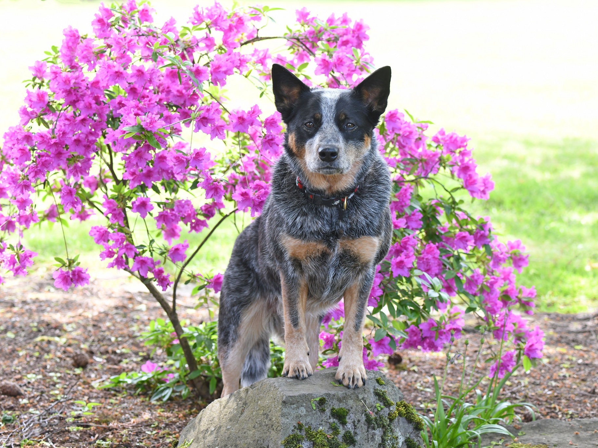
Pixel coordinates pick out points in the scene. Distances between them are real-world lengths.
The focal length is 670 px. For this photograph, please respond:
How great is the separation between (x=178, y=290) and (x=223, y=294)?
9.84 feet

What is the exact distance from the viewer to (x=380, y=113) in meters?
3.67

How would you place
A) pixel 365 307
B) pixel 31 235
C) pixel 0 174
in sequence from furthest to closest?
1. pixel 31 235
2. pixel 0 174
3. pixel 365 307

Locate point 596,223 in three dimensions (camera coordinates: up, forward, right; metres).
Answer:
(0.01, 8.61, 3.86)

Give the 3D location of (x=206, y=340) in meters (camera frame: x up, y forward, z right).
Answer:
(-0.79, 4.51, -0.63)

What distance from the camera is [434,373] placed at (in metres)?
5.45

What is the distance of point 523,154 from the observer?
39.2 feet

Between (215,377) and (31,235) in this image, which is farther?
(31,235)

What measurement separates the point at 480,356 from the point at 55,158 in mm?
3793

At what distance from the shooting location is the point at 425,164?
4.42m

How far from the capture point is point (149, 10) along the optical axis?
404 cm

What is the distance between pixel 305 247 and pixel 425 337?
50.4 inches

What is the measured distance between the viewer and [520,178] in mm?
10480

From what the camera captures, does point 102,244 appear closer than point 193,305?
Yes

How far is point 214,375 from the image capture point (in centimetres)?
466

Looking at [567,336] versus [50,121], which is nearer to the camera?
[50,121]

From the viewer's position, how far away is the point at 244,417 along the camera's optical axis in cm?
332

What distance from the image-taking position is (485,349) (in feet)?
19.4

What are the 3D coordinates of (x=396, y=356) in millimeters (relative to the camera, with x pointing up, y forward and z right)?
(-1102, 5537, 814)

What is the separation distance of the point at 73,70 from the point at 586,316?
5.17 metres

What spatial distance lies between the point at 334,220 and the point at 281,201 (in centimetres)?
35

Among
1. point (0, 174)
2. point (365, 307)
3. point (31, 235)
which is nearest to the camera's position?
point (365, 307)

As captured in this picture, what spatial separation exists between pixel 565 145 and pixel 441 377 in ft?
27.9
